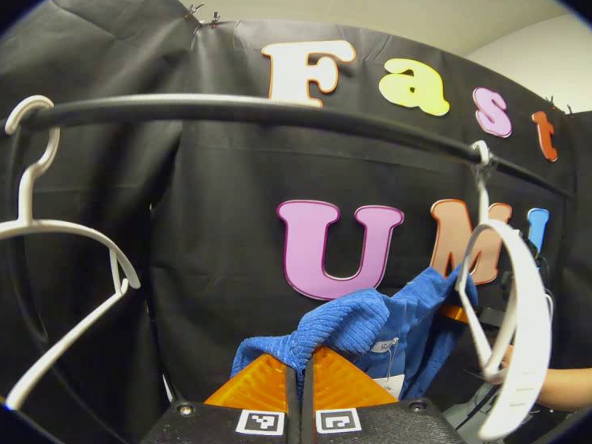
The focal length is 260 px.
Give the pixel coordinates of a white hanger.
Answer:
(517, 333)

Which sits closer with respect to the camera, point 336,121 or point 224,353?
point 336,121

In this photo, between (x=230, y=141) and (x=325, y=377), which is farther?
(x=230, y=141)

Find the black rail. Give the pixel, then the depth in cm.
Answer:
(267, 110), 12.3 cm

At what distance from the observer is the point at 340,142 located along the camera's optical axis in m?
0.604

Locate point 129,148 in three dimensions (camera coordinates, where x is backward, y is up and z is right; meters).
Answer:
(-0.427, 0.173, -0.343)

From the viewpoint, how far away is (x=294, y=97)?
0.586 meters

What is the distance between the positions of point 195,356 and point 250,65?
0.939m

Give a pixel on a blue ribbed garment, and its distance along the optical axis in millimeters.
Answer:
[347, 325], 132 millimeters

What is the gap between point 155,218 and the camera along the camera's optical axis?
567 mm

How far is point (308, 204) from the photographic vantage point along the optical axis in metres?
0.623

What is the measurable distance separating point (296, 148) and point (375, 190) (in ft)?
0.753

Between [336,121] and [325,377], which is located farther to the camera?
[336,121]

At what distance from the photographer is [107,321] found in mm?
397

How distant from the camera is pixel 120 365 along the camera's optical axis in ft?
1.409

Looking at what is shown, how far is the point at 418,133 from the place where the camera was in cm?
16.0

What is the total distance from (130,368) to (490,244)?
1.117 m

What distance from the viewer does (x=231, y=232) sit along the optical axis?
1.991ft

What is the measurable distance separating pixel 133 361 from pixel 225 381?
274 mm

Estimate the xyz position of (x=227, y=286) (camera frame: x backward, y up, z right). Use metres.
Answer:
(-0.608, -0.183, -0.173)
